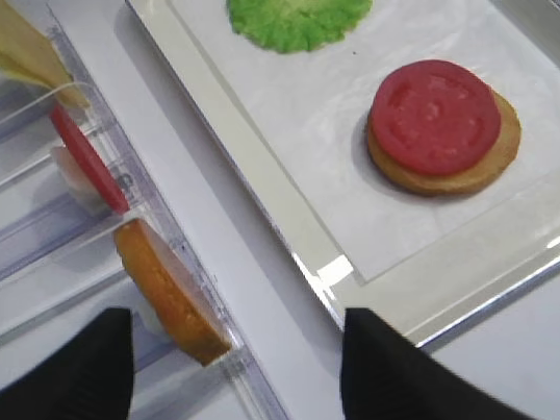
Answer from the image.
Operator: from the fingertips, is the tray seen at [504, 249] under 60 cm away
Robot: Yes
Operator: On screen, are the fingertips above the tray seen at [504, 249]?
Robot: No
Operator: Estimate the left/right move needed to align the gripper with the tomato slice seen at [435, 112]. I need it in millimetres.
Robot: Right by 134 mm
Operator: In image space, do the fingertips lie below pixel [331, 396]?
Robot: No
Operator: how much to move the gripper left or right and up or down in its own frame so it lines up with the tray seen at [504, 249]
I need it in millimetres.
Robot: Right by 174 mm / down by 65 mm
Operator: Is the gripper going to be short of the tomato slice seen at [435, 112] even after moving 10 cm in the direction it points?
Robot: Yes
